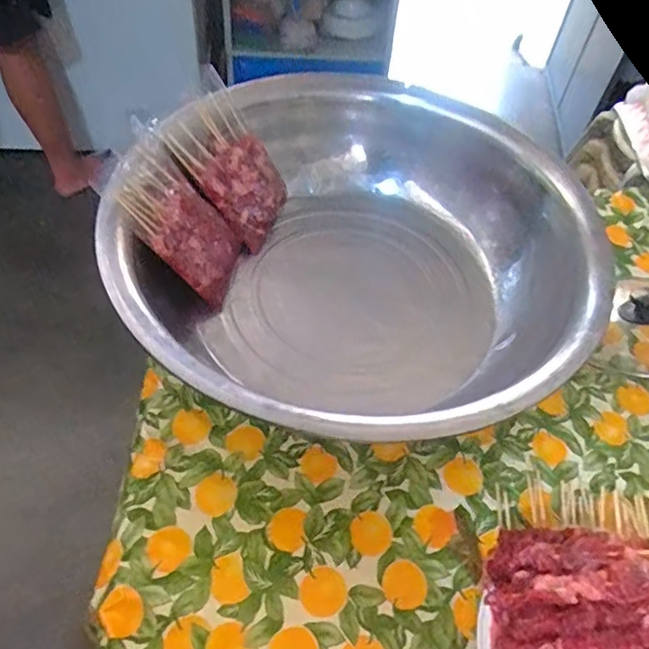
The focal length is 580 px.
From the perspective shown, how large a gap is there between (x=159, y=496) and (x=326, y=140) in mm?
543

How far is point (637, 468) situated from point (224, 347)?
52.5 cm

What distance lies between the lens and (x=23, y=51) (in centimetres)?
175.6

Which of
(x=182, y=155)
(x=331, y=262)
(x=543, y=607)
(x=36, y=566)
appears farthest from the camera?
(x=36, y=566)

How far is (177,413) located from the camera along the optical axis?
27.02 inches

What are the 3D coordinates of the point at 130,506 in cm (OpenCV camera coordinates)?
(-20.6, 19.4, 62.3)

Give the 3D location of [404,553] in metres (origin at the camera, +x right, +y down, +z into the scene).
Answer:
(0.084, 0.242, 0.617)

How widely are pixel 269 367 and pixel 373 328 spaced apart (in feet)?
0.52

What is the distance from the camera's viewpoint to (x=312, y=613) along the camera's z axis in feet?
1.88

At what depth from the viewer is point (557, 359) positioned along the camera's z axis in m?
0.61

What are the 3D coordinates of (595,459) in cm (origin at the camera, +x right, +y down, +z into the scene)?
(32.5, 16.2, 70.1)

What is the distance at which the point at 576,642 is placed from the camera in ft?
1.59

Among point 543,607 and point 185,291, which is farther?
point 185,291

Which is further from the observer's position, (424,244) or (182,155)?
(424,244)

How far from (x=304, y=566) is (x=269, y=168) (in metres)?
0.56

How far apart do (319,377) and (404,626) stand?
31.1 cm

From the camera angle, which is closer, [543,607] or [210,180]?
[543,607]

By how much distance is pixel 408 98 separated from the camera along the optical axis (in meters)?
0.83

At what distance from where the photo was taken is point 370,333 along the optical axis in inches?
31.93

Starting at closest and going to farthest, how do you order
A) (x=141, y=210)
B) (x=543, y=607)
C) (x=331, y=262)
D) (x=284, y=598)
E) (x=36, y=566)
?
(x=543, y=607), (x=284, y=598), (x=141, y=210), (x=331, y=262), (x=36, y=566)

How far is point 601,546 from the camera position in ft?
1.72

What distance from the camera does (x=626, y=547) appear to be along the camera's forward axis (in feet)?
1.70

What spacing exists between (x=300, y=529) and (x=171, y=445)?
17.4 centimetres
